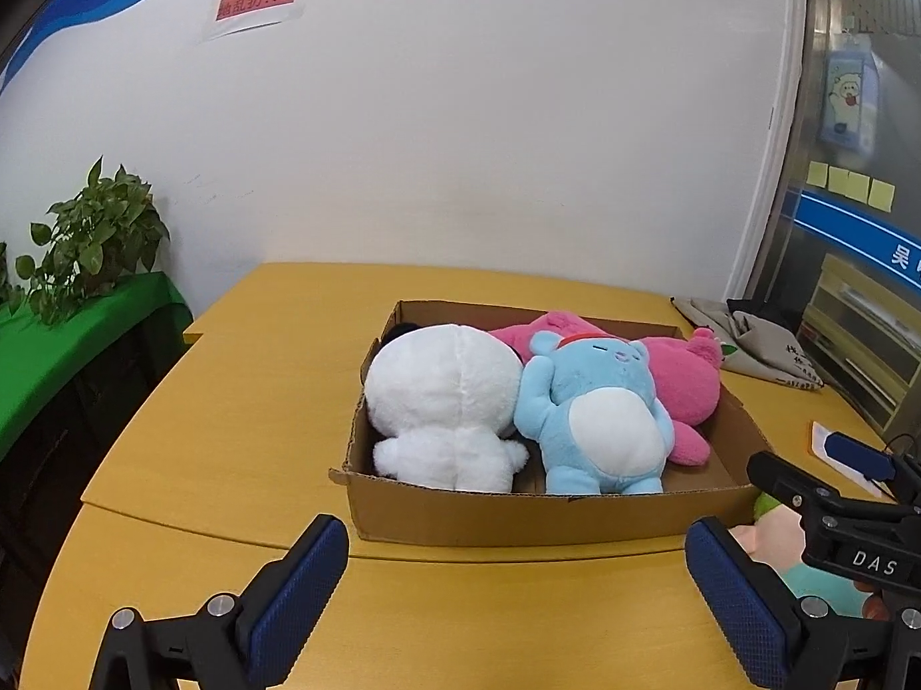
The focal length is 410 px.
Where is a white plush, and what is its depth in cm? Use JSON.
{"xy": [443, 406], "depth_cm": 34.8}
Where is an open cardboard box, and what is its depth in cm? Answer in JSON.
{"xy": [543, 520], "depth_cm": 33.1}
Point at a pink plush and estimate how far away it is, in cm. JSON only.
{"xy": [683, 386], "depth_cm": 46.7}
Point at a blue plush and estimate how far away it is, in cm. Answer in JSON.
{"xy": [600, 423], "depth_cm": 35.0}
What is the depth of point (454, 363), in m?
0.359
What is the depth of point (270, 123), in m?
0.663
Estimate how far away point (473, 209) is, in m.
0.887
